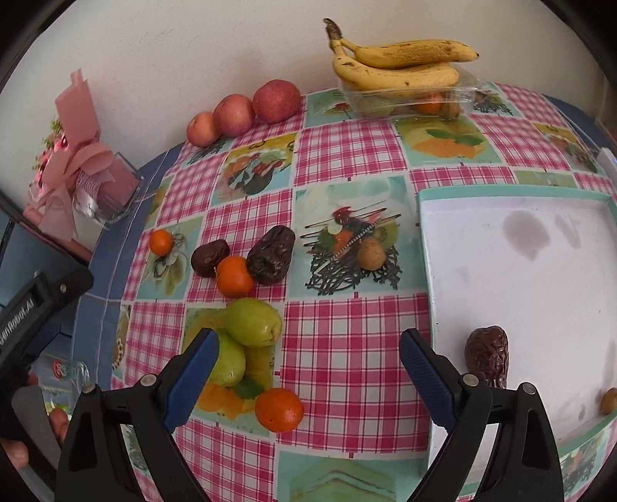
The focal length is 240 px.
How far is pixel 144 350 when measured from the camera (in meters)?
0.24

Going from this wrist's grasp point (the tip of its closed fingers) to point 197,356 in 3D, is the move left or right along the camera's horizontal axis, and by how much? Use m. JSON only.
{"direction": "left", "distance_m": 0.046}

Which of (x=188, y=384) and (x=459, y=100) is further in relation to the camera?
(x=459, y=100)

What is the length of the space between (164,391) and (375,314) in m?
0.15

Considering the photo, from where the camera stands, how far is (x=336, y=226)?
0.715ft

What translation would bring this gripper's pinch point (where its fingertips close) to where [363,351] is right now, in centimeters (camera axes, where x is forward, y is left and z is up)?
(3.7, -4.1, -2.9)

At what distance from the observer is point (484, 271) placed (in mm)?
152

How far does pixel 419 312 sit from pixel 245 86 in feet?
1.52

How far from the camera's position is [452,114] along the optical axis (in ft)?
0.71

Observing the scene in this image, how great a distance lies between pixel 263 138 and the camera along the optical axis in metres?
0.33

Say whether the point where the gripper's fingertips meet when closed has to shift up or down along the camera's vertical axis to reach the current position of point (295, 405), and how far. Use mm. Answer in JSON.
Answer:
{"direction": "down", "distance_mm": 60}

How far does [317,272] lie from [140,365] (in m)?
0.26

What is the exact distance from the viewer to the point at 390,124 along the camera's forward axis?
25.3 cm

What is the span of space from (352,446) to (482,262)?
0.18 m

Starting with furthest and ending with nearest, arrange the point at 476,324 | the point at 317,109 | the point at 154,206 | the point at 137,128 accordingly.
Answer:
the point at 137,128 > the point at 154,206 > the point at 317,109 > the point at 476,324

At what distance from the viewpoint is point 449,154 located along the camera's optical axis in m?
0.20

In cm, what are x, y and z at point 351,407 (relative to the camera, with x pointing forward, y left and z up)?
(15.1, -3.2, -10.5)

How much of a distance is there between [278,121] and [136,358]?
1.348ft

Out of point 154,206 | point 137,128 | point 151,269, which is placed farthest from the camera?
point 137,128

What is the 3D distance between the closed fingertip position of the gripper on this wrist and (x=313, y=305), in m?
0.07

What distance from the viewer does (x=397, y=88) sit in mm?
198

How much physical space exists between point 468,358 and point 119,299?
0.45 m

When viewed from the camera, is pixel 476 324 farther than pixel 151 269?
No

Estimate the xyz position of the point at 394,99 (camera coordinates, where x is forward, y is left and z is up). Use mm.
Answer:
(213, -101, 193)

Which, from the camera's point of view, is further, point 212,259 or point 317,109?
point 317,109

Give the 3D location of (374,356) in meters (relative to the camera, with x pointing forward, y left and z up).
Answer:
(0.162, -0.049, -0.068)

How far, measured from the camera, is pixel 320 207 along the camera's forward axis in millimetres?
231
